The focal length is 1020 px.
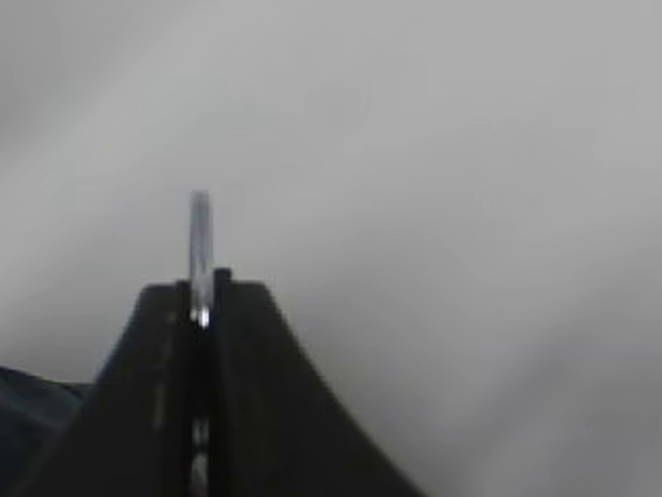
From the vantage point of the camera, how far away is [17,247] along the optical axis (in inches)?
12.95

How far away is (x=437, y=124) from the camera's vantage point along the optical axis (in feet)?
1.056

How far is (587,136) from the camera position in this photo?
31.3cm

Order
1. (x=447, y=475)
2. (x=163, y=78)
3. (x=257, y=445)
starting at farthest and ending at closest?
(x=163, y=78) → (x=447, y=475) → (x=257, y=445)

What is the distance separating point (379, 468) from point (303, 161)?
0.808ft

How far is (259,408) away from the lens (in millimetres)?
90

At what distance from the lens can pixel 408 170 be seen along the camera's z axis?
1.044 ft

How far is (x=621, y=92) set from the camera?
0.316 metres

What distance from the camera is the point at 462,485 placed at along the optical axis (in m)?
0.280

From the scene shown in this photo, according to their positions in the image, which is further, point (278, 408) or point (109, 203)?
point (109, 203)

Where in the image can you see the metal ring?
(201, 239)

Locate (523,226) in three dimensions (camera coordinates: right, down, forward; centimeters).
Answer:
(5.5, -0.7, 30.5)

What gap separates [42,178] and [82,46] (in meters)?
0.053

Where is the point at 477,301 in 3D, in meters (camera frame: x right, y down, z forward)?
(0.041, 0.014, 0.299)

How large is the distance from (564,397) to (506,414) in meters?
0.016

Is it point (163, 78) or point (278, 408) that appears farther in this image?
point (163, 78)

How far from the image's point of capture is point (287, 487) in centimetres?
7.9

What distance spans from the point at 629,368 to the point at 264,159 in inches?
4.81
